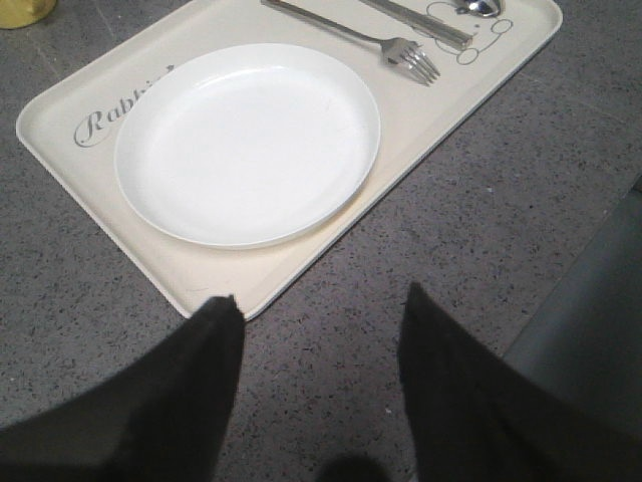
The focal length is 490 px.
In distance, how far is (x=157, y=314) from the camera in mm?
296

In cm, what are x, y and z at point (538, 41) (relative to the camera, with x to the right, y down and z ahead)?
(17.2, -14.0, 39.4)

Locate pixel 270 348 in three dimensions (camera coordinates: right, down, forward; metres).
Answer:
(-0.029, 0.074, 0.279)

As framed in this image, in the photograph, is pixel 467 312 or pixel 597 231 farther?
pixel 597 231

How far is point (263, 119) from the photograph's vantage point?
14.56 inches

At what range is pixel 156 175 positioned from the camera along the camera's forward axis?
0.35 meters

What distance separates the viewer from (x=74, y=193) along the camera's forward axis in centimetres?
34.1

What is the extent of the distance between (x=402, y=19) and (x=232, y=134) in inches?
7.21

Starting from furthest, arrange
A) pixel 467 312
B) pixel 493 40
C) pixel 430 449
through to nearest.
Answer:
1. pixel 493 40
2. pixel 467 312
3. pixel 430 449

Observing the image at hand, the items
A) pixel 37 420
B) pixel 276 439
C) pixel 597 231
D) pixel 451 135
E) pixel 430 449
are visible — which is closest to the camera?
pixel 37 420

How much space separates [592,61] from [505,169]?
12.9 centimetres

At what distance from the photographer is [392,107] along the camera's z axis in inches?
14.56

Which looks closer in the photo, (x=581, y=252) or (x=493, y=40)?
(x=581, y=252)

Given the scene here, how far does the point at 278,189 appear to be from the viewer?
334mm

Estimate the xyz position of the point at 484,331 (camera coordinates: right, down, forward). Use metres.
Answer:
(0.090, 0.063, 0.274)

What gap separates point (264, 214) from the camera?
1.060ft

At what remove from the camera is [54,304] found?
0.30 m

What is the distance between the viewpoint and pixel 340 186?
32.8cm

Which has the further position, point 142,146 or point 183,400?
point 142,146

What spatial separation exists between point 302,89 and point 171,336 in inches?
12.35

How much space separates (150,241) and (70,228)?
0.202ft

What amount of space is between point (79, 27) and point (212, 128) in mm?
204

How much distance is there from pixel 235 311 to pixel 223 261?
201mm
